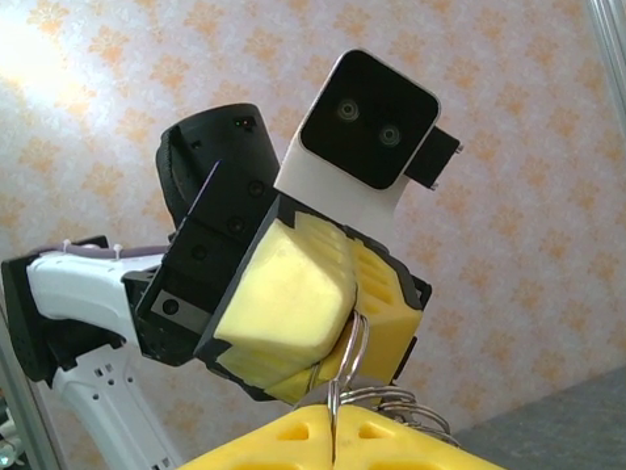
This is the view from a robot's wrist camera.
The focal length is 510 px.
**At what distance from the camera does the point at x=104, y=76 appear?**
about 29.8 in

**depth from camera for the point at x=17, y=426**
about 28.5 in

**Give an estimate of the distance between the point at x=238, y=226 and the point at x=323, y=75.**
about 25.2 in

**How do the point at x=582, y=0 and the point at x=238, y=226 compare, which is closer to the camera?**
the point at x=238, y=226

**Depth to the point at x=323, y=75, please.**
about 30.7 in

